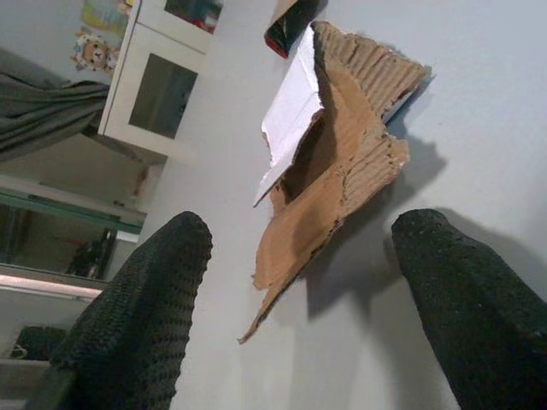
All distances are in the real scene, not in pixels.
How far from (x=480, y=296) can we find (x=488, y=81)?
6.2 cm

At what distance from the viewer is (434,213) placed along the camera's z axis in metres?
0.091

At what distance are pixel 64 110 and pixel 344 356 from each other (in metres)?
1.394

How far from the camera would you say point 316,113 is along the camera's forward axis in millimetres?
144

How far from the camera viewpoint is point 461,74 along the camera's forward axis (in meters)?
0.101

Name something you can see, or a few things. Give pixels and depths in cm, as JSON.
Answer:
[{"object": "cardboard", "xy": [342, 162], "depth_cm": 12.7}]

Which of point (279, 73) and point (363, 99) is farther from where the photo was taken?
point (279, 73)

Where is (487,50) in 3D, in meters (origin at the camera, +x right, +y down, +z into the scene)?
(0.059, -0.043, 0.096)

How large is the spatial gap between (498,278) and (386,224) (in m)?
0.046

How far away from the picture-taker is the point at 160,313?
0.226 feet

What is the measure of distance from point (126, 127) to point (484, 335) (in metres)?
1.112

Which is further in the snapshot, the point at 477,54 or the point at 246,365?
the point at 246,365

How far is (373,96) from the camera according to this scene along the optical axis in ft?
0.420

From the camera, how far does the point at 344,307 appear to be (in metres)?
0.115

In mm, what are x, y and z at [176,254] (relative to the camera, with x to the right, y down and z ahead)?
(-23, 12, 80)

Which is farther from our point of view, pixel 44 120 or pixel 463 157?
pixel 44 120

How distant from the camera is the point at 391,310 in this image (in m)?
0.097

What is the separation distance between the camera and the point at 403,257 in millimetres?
93
